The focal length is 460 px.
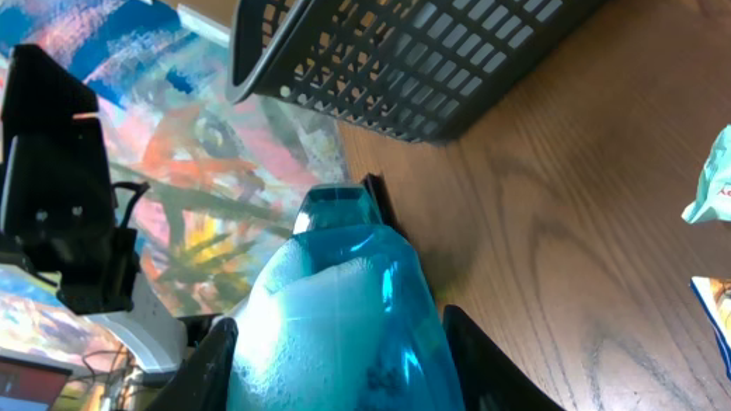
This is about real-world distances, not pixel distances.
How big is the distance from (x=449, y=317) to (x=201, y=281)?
146.2 cm

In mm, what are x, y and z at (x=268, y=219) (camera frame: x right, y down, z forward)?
(-279, 40, 1290)

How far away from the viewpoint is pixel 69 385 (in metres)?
1.450

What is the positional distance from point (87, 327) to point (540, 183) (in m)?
1.618

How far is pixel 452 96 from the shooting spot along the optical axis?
0.529 m

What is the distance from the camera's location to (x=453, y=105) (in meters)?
0.542

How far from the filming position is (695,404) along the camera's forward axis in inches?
12.74

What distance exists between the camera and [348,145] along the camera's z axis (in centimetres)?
82.2

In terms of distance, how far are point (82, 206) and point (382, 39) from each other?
1.015 feet

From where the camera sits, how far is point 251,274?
1450 millimetres

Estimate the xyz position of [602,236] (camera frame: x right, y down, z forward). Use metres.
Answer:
(0.202, 0.026, 0.407)

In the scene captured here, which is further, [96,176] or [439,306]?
[439,306]

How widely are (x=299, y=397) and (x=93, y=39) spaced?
991 mm

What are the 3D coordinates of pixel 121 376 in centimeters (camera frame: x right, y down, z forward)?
(-77.6, 54.4, 140.1)

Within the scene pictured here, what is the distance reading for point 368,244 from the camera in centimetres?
9.9

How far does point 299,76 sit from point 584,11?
0.302 meters

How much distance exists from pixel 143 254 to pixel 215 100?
1.918ft

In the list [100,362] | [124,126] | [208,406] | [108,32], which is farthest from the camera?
[100,362]

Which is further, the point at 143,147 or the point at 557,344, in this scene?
the point at 143,147

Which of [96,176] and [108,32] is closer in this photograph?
[96,176]

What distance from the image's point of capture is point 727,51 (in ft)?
1.229

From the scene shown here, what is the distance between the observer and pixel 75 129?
33.6cm

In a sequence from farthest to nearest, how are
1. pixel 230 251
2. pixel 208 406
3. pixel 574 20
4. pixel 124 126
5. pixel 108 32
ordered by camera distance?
1. pixel 230 251
2. pixel 124 126
3. pixel 108 32
4. pixel 574 20
5. pixel 208 406
